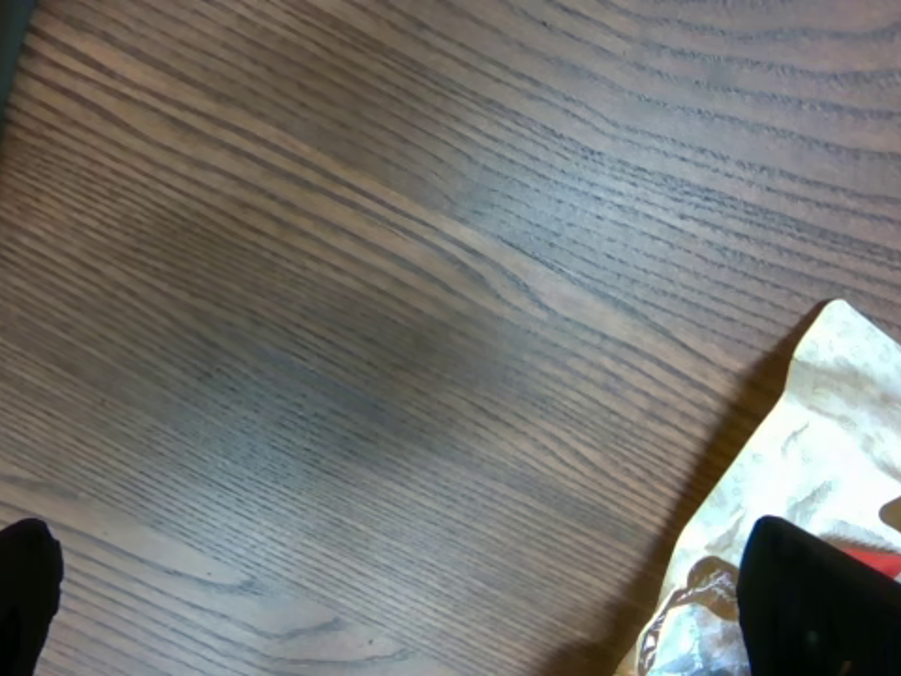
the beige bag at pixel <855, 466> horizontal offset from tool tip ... Right: 15.0 centimeters.
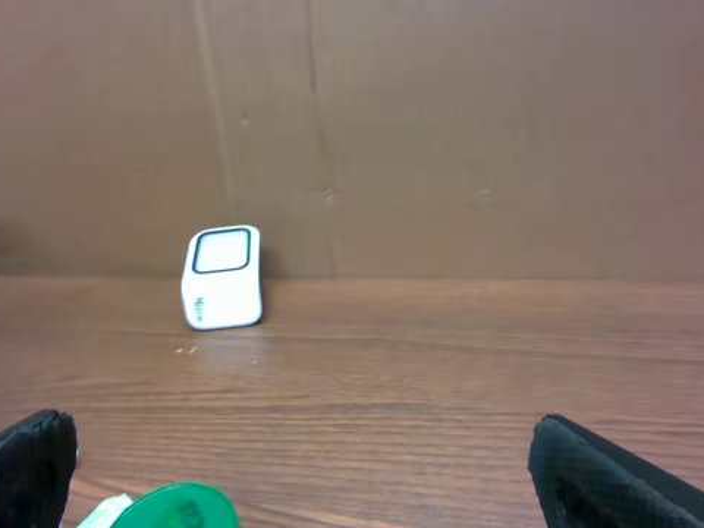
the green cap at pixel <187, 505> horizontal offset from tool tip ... Left: 5.8 centimeters.
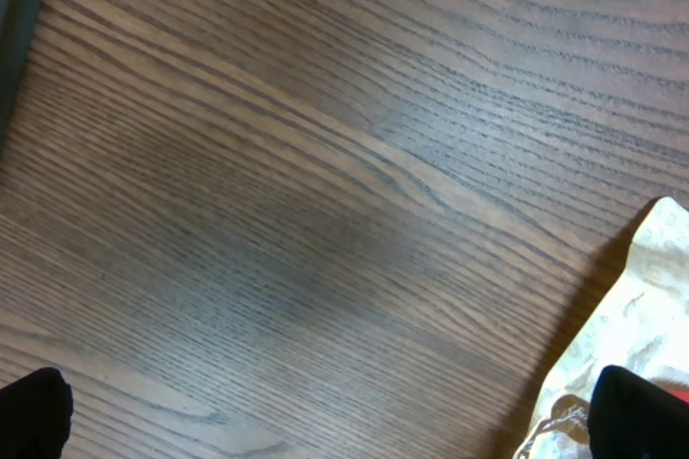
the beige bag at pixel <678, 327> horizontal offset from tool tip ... Right: 15.0 centimeters.
